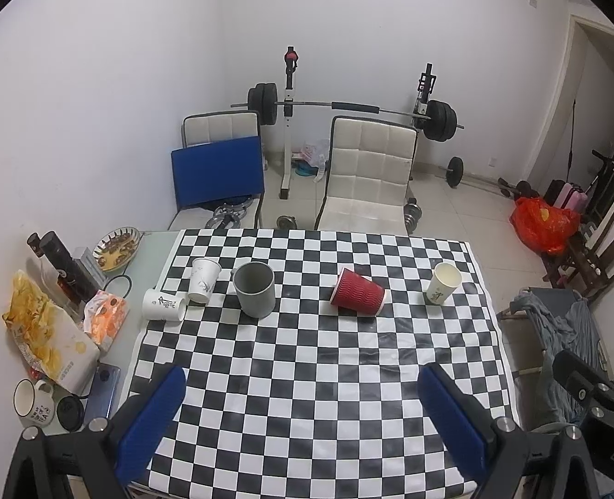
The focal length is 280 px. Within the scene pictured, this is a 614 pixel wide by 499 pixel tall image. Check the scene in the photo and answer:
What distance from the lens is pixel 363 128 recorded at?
49.22 inches

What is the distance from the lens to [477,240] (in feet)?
6.531

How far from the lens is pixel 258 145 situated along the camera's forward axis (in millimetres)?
1353

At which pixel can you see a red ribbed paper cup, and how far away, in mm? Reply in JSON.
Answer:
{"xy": [359, 291], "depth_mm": 602}

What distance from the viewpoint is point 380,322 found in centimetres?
63.2

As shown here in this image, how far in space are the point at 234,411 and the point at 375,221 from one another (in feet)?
3.670

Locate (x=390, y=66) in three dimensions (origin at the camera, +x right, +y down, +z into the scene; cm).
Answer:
(67.9, -152.0, 189.9)

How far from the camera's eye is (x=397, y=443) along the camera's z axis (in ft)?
1.429

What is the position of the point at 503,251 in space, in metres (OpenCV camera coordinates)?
(1.624, -0.035, 1.929)

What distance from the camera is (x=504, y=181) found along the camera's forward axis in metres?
2.556

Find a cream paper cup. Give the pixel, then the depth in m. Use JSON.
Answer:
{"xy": [443, 284], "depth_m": 0.609}

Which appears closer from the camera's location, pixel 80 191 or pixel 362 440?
pixel 362 440

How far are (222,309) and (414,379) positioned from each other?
470 millimetres

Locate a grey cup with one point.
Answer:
(255,290)

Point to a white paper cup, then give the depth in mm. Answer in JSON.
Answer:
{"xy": [204, 280], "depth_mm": 631}

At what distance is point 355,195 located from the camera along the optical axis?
1460 millimetres

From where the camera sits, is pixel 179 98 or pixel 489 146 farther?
pixel 489 146

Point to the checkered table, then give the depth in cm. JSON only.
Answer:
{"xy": [321, 384], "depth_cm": 52.6}

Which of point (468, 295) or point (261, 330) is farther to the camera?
point (468, 295)

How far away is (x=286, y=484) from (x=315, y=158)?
7.660 feet

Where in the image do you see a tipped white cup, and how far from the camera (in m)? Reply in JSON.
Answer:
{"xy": [163, 306], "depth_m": 0.574}

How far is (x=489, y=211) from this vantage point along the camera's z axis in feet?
7.562

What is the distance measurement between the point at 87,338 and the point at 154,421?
608 mm
